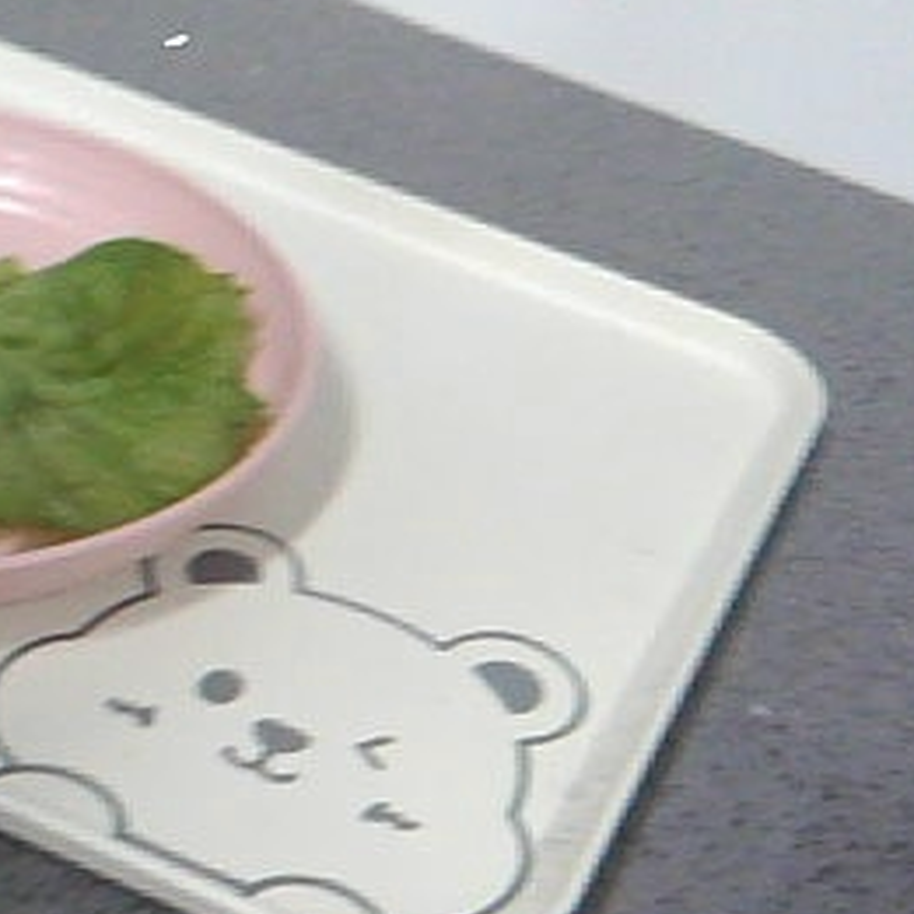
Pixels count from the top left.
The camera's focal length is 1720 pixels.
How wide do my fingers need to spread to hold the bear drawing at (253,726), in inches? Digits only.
4.2
